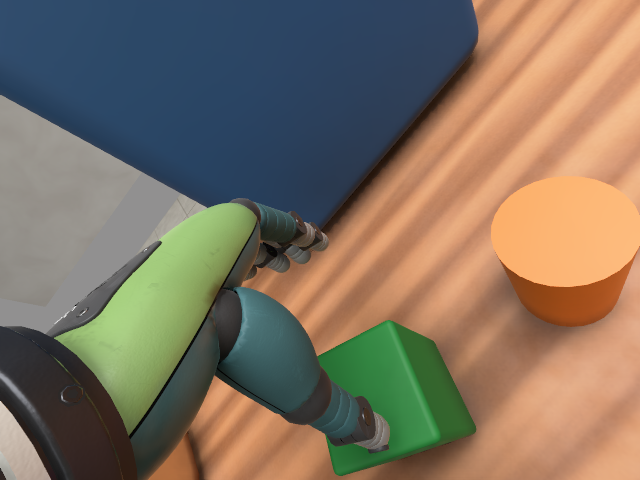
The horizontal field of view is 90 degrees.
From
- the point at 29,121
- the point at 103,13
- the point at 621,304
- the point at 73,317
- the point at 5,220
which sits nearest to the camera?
the point at 73,317

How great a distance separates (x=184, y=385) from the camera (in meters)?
0.074

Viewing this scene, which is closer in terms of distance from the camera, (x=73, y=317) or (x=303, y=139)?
(x=73, y=317)

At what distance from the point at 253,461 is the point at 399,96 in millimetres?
397

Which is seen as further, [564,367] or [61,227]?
[61,227]

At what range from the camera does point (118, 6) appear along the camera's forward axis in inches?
7.27

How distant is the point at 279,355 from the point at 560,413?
214 mm

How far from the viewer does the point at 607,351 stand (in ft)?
0.673

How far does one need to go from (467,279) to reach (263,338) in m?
0.226

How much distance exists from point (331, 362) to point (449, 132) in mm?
267

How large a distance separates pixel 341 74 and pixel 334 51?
0.019 m

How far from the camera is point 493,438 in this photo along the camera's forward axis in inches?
8.72

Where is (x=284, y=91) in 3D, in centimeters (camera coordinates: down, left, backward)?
(-12.0, 2.9, -26.0)

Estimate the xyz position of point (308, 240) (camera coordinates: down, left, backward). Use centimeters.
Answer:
(0.0, 0.7, -19.7)

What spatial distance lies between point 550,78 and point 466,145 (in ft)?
0.296

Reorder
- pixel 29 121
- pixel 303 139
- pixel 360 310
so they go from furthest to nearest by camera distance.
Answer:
pixel 29 121, pixel 360 310, pixel 303 139

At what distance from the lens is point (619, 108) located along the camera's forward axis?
25.5 centimetres

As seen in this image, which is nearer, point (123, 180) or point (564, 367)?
point (564, 367)

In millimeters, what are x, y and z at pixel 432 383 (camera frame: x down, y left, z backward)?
(90, -70, -200)

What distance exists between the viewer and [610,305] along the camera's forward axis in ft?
0.633

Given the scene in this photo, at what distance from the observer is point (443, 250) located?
294 millimetres

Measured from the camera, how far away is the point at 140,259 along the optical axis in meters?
0.097

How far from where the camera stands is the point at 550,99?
290 mm
